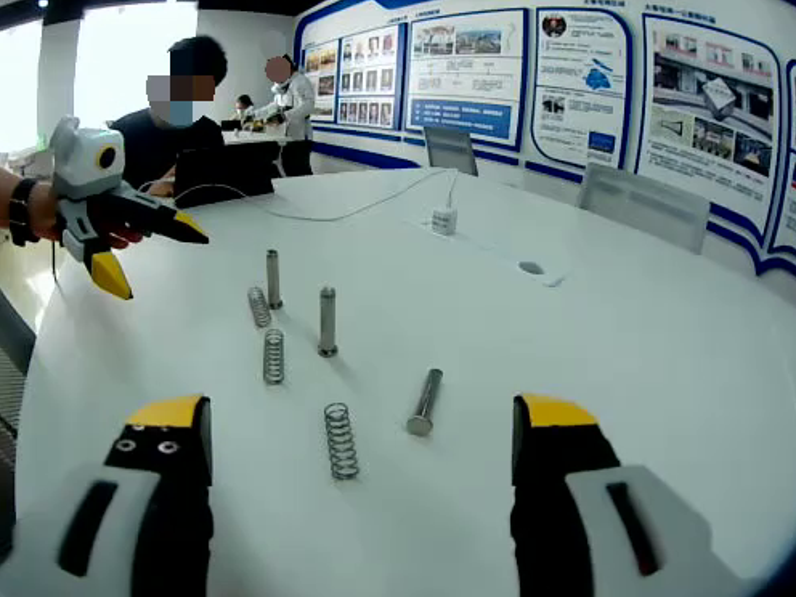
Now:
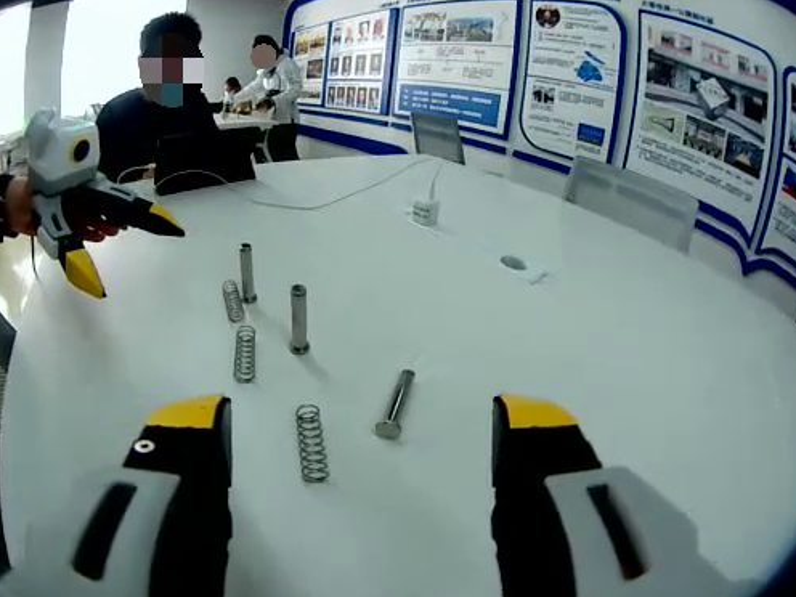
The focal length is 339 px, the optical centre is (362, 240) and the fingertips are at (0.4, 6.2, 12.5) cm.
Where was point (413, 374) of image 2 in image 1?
[440, 373]
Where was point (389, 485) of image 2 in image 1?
[418, 481]
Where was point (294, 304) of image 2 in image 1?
[323, 307]
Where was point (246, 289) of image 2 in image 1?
[272, 295]
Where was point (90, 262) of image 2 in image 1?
[117, 264]
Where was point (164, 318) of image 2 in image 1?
[190, 322]
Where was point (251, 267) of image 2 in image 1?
[277, 273]
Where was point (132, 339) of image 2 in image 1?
[155, 342]
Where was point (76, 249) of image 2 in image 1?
[102, 251]
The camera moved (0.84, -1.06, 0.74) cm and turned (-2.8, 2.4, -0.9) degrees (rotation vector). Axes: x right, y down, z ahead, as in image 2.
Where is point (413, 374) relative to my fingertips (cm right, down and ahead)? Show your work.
Same point in image 1: (440, 373)
Lens distortion: too large to triangulate
Depth by eye ~ 23.4 cm
Right of the camera ~ 3.7 cm
Down from the camera ~ 9.8 cm
Offset = (right, down, depth) - fingertips = (3.7, 9.8, 23.4) - (0.4, 6.2, 12.5) = (3.3, 3.6, 10.9) cm
Between the fingers? no
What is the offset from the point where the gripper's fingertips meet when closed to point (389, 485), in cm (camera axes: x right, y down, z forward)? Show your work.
Same point in image 1: (418, 481)
Lens distortion: too large to triangulate
Depth by eye ~ 15.7 cm
Right of the camera ~ 1.5 cm
Down from the camera ~ 14.0 cm
Offset = (right, down, depth) - fingertips = (1.5, 14.0, 15.7) - (0.4, 6.2, 12.5) = (1.1, 7.8, 3.2) cm
Between the fingers? no
